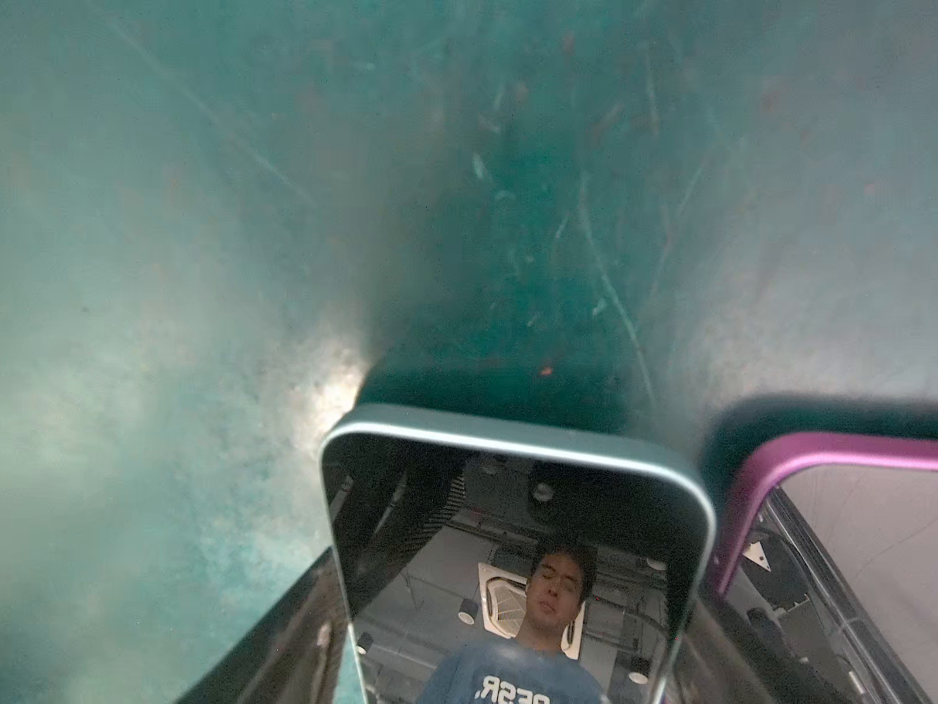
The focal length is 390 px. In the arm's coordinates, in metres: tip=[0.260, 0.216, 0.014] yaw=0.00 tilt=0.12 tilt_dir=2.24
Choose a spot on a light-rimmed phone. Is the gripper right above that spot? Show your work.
Light-rimmed phone: pixel (517, 579)
Spot straight below the gripper: (496, 564)
Offset right in the image ≈ 0.005 m
Offset up in the image ≈ 0.014 m, ignoring height (the point only appears below the landing spot because of the viewpoint)
Image right, in the arm's axes = (cos(yaw), sin(yaw)) = (cos(0.00), sin(0.00)) = (1.000, 0.000)
Image up, in the arm's axes = (-sin(yaw), cos(yaw)) = (0.000, 1.000)
Move = offset right · image right + offset up · image up = 0.005 · (1.000, 0.000) + 0.014 · (0.000, 1.000) = (0.005, 0.014) m
Target = tip + move = (0.260, 0.216) + (0.005, 0.014) = (0.265, 0.230) m
Distance to move = √(0.005² + 0.014²) = 0.015 m
Lined up (within 0.02 m)? 0.015 < 0.02, so yes
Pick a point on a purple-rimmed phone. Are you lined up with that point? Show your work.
Purple-rimmed phone: pixel (892, 550)
Spot straight below the gripper: (496, 564)
Offset right in the image ≈ 0.083 m
Offset up in the image ≈ 0.013 m
Image right, in the arm's axes = (cos(yaw), sin(yaw)) = (cos(0.00), sin(0.00)) = (1.000, 0.000)
Image up, in the arm's axes = (-sin(yaw), cos(yaw)) = (0.000, 1.000)
Move = offset right · image right + offset up · image up = 0.083 · (1.000, 0.000) + 0.013 · (0.000, 1.000) = (0.083, 0.013) m
Target = tip + move = (0.260, 0.216) + (0.083, 0.013) = (0.343, 0.229) m
Distance to move = √(0.083² + 0.013²) = 0.084 m
Lined up (within 0.02 m)? 0.084 ≥ 0.02, so no
